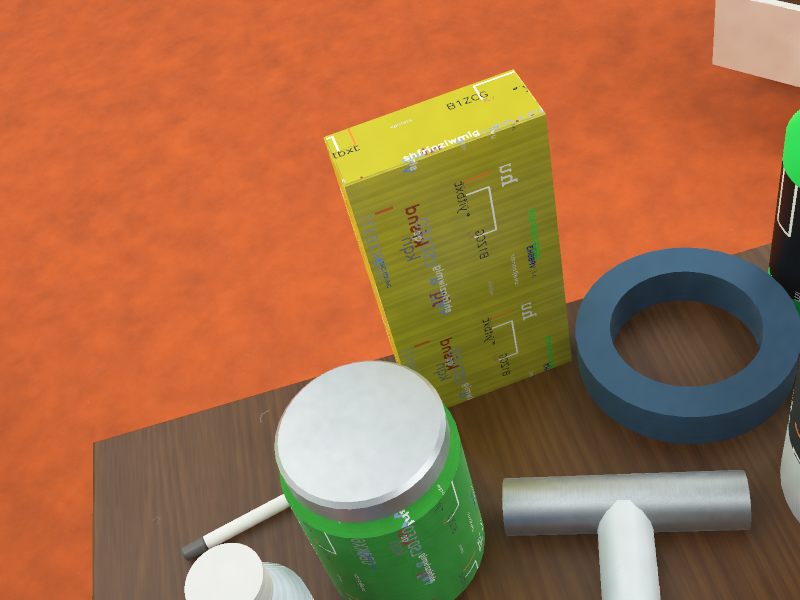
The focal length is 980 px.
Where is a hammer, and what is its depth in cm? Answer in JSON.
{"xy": [627, 516], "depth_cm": 44.0}
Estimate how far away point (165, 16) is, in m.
2.19
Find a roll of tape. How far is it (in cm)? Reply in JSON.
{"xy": [692, 405], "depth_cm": 47.2}
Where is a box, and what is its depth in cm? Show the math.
Location: (460, 235)
Opposite edges: (368, 275), (556, 214)
Apparent size = √((556 − 368)² + (275 − 214)²) = 198 px
Physical size ≈ 9.1 cm
Distance = focal length × physical size / apparent size = 980 × 9.1 / 198 = 45.0 cm
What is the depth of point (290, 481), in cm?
39.1
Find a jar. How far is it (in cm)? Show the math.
Location: (381, 483)
Opposite edges: (293, 510), (466, 464)
Apparent size = √((466 − 293)² + (510 − 464)²) = 179 px
Physical size ≈ 7.4 cm
Distance = focal length × physical size / apparent size = 980 × 7.4 / 179 = 40.5 cm
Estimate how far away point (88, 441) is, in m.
1.43
